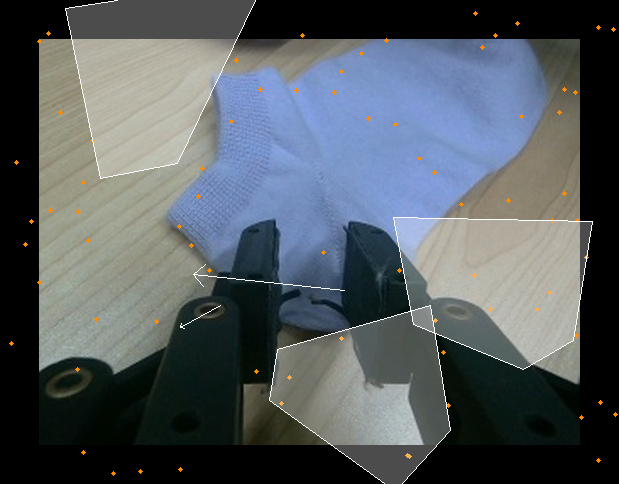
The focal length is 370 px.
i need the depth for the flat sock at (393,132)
about 5.8 inches
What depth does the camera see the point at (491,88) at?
about 6.5 inches
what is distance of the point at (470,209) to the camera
about 5.5 inches
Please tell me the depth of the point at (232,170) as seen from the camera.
about 4.3 inches
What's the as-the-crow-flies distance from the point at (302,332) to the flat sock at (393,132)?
about 3.5 inches
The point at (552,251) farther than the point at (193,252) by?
about 1.0 inches
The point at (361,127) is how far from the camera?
about 5.7 inches
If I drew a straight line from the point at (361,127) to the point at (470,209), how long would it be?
about 2.0 inches
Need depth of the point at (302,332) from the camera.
about 3.9 inches
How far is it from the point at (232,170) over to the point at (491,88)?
about 4.9 inches
